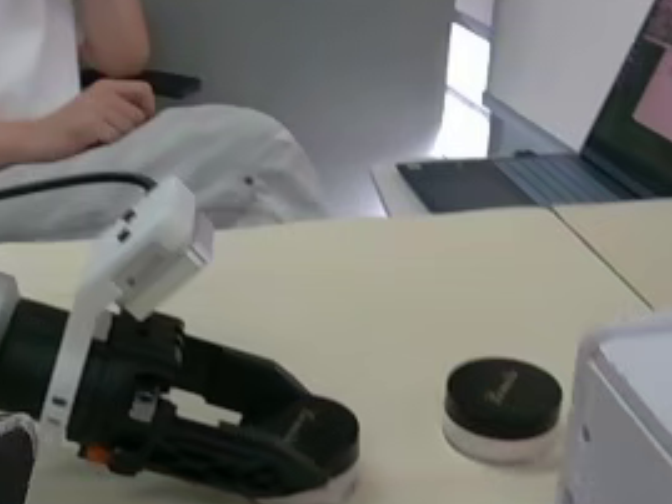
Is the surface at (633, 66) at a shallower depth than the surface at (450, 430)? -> no
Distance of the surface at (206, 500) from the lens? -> approximately 15.8 inches
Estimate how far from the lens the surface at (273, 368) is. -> approximately 16.5 inches
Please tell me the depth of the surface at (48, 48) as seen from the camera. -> approximately 46.3 inches
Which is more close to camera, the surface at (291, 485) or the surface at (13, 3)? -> the surface at (291, 485)
